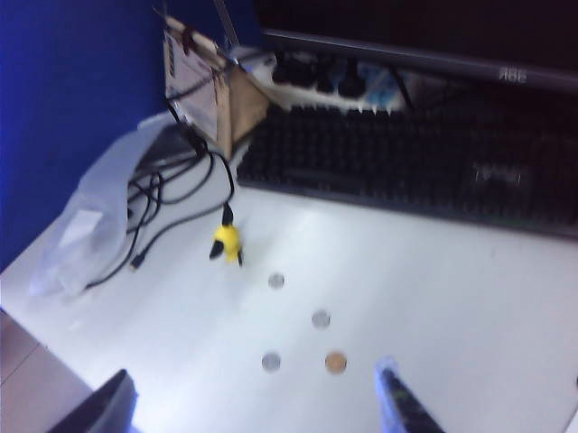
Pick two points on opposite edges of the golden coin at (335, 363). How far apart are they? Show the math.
Real size ~ 2.0 cm
Edges: (335, 351), (335, 373)
Size in pixels = 373 - 351 = 22 px
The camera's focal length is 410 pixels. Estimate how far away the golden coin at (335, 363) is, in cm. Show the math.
Depth = focal length * real size / size in pixels = 410 * 2.0 / 22 = 37.3 cm
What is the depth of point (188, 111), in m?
0.619
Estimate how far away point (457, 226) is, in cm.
45.2
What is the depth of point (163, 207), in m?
0.582
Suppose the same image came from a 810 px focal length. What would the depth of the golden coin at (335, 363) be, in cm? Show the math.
Depth = focal length * real size / size in pixels = 810 * 2.0 / 22 = 73.6 cm
